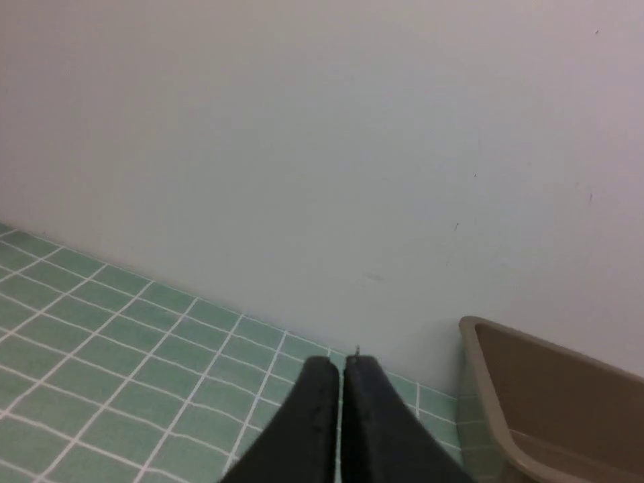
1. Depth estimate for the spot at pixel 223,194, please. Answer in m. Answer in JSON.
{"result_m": 0.593}
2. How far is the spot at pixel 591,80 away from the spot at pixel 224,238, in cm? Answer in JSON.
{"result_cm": 36.5}
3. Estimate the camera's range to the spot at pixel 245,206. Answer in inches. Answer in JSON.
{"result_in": 23.4}
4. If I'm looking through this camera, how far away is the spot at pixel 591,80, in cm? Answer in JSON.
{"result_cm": 51.5}
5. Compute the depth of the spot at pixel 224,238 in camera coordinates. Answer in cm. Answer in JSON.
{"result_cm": 60.8}
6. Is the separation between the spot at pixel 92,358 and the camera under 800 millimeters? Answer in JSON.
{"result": true}
